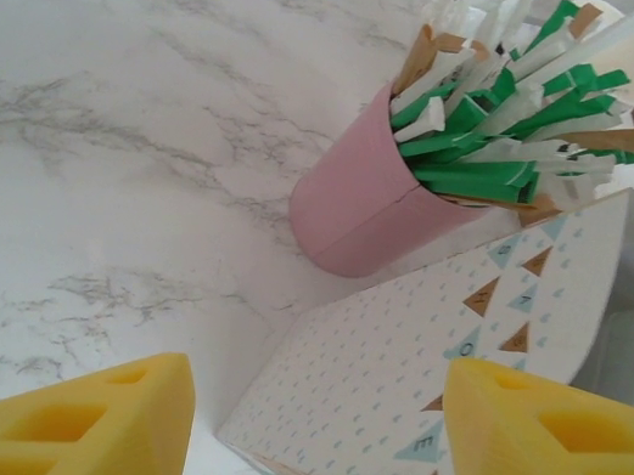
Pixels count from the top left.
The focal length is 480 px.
[INFO] estimated 3D distance, the smooth pink cup at (360, 210) to the veined marble table at (87, 125) (mm): 217
[INFO] depth to the veined marble table at (87, 125) (mm): 353
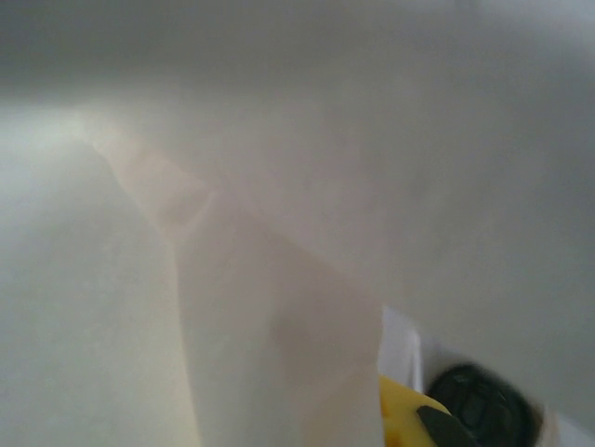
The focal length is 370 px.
[INFO] estimated 3D distance, the spot at pixel (429, 366) to the spot at pixel (409, 331) (mm): 50
[INFO] depth to the spot at pixel (539, 424) (mm): 305
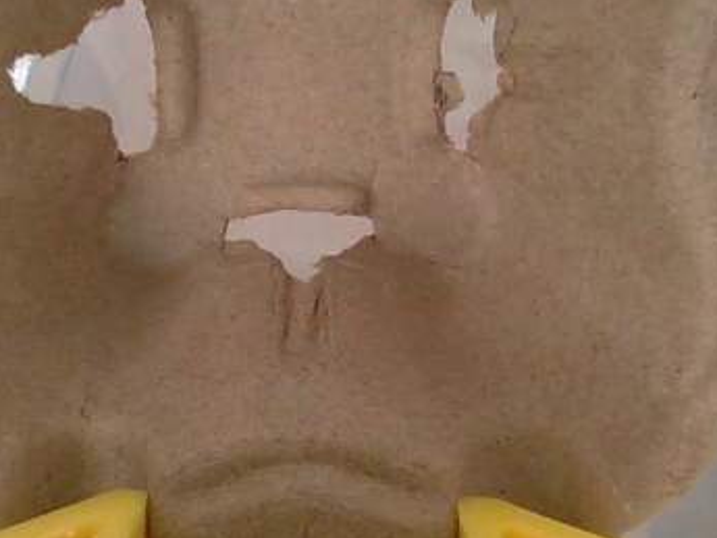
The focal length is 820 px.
[INFO] estimated 3D distance, the spot at pixel (61, 381) to the spot at pixel (142, 512) (mm): 19
[INFO] depth to the spot at pixel (61, 381) (mm): 95
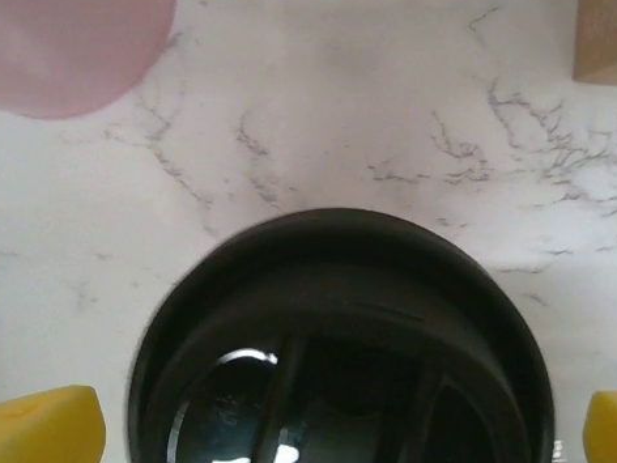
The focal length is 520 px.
[INFO] estimated 3D distance, the spot at pixel (100, 126) to the black lid at (341, 356) (mm): 169
[INFO] depth to the black lid at (341, 356) (mm): 89
